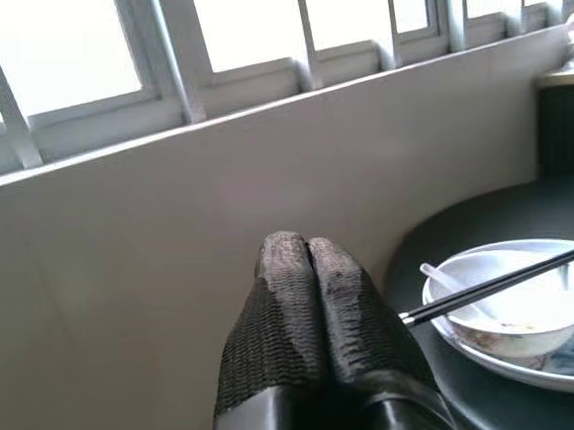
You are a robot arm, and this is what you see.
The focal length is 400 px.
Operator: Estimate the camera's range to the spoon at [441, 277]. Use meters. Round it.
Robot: Maybe 0.40 m.
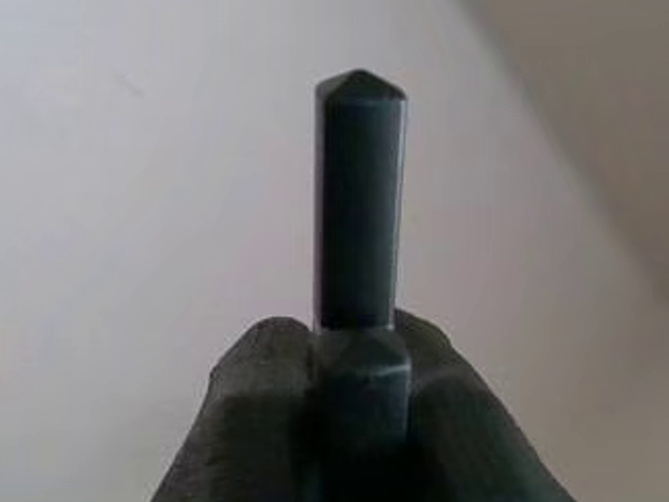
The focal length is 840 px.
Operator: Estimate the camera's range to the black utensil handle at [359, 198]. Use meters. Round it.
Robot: Maybe 0.08 m.
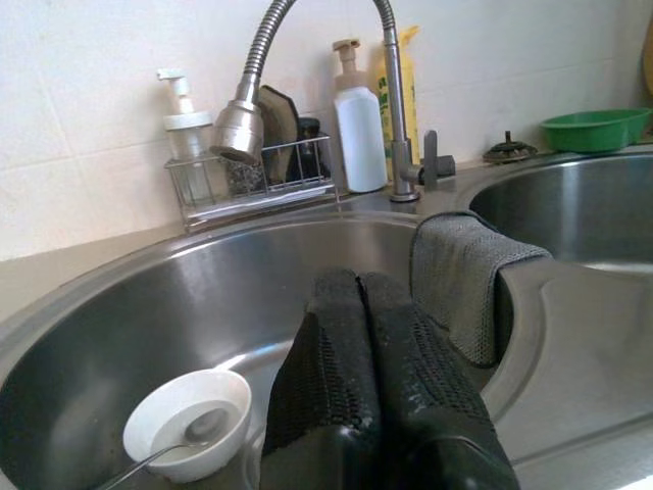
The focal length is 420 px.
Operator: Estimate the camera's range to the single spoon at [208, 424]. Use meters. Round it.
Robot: Maybe 0.39 m.
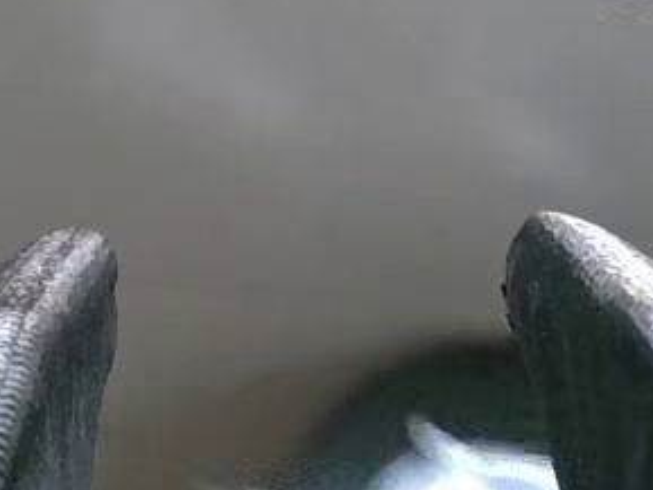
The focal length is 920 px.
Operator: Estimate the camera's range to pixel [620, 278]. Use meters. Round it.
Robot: Maybe 0.08 m.
